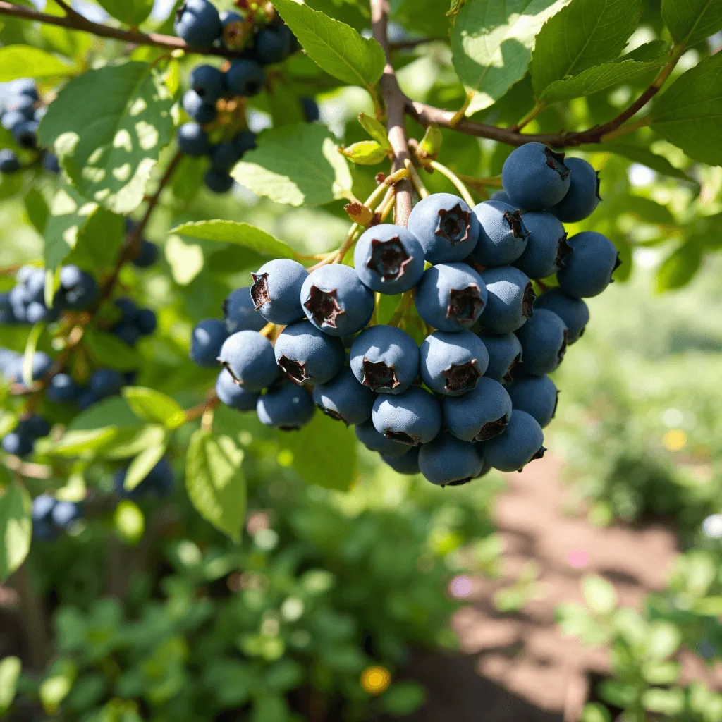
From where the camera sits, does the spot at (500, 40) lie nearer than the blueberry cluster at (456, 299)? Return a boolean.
false

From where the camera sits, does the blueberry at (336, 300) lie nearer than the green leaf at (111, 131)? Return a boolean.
true

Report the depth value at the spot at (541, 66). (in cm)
approx. 19.8 cm

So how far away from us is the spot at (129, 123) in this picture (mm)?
approx. 229 mm

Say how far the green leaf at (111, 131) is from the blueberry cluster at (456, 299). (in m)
approx. 0.110 m

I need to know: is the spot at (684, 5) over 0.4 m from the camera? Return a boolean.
false

